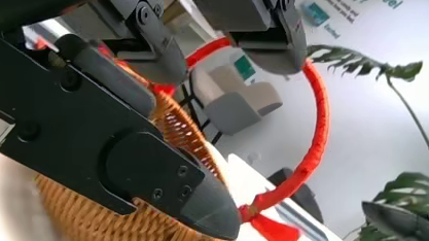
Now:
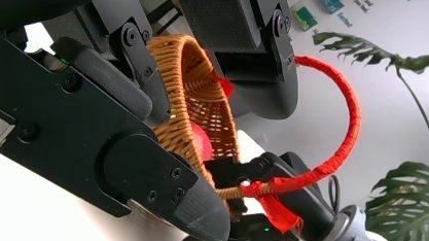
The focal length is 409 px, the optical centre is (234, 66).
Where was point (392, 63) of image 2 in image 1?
[382, 72]
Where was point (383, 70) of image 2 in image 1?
[373, 80]
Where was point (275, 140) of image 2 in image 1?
[269, 156]
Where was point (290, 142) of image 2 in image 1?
[285, 158]
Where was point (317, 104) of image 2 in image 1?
[309, 117]
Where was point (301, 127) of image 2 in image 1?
[295, 141]
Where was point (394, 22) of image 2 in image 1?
[381, 30]
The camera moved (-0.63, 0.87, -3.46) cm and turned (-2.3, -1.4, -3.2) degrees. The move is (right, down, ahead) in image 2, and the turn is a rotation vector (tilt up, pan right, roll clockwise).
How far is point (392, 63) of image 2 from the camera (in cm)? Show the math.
Same point in image 1: (382, 72)
Lens distortion: small
Corrected for the turn = (382, 72) rotated by (2.3, 1.4, 3.2) degrees = (393, 64)
Parallax in x = 393 − 392 = 1 px, too small to triangulate
Estimated depth ≈ 203.9 cm
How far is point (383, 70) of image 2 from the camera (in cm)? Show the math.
Same point in image 1: (373, 80)
Lens distortion: small
Corrected for the turn = (373, 80) rotated by (2.3, 1.4, 3.2) degrees = (384, 72)
Parallax in y = 72 − 70 = 2 px, too small to triangulate
Estimated depth ≈ 310.7 cm
